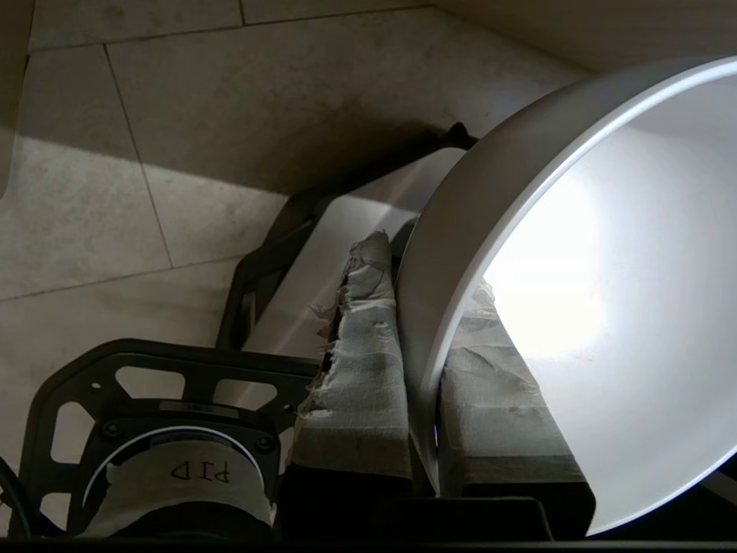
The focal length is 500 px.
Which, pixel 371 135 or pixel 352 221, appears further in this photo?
pixel 371 135

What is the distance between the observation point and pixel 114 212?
73.6 cm

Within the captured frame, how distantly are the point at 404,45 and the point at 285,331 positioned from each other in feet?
1.482

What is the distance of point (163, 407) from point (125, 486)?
58 millimetres

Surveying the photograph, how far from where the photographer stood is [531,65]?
0.795 m

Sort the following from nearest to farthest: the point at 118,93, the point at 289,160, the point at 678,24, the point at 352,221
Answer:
the point at 678,24 < the point at 352,221 < the point at 118,93 < the point at 289,160

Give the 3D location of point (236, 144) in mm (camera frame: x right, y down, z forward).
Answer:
(-196, -194, 739)

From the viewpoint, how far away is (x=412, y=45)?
29.08 inches

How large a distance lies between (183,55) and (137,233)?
10.49 inches

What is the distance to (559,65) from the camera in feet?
2.630

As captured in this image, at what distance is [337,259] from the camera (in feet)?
1.917

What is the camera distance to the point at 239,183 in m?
0.763

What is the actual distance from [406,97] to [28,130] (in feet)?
1.742

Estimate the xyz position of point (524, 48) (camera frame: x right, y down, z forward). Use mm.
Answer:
(242, -353, 777)

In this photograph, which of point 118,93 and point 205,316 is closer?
point 118,93

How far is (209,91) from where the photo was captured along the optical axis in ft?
2.291

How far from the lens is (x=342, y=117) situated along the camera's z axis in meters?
0.760
